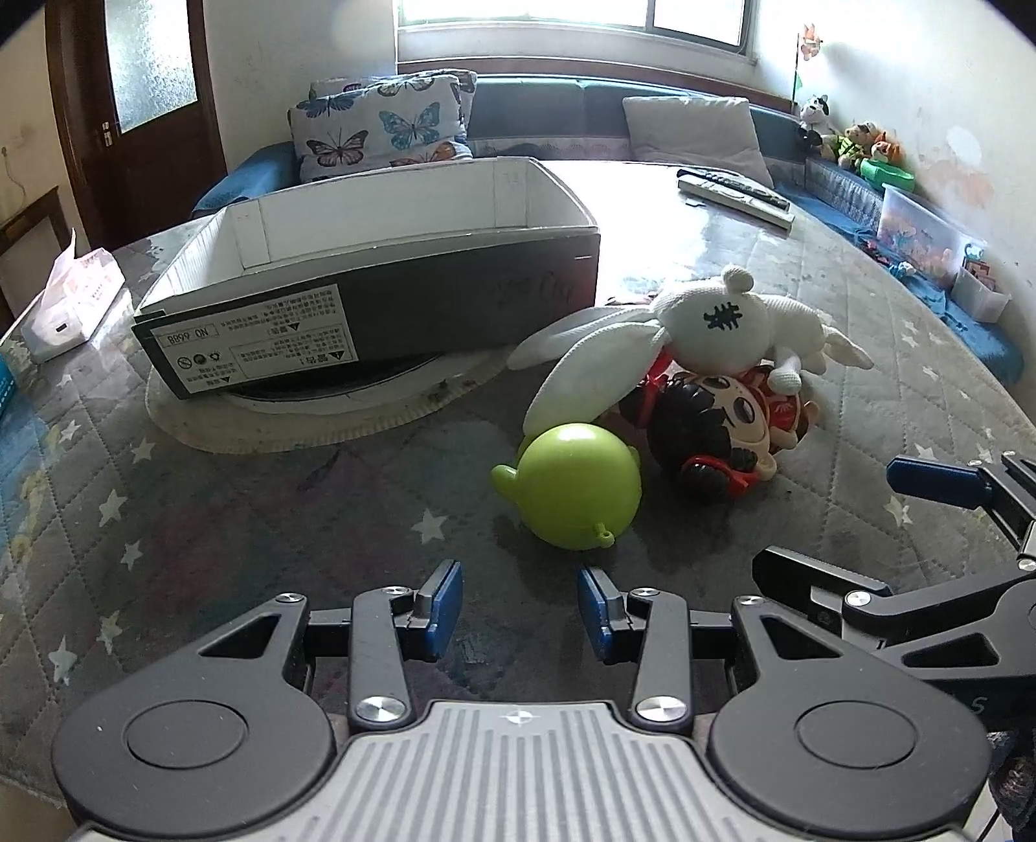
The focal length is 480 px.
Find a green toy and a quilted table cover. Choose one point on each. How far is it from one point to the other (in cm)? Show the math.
Green toy: at (574, 486), depth ≈ 17.1 cm
Quilted table cover: at (138, 539), depth ≈ 19.7 cm
Offset across the image ≈ 22.8 cm
Depth offset = 19.7 − 17.1 = 2.6 cm
Total distance = √(offset across the image² + depth offset²) = √(22.8² + 2.6²) = 22.9 cm
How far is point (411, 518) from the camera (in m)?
0.214
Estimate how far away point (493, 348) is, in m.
0.298
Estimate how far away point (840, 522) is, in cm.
20.4
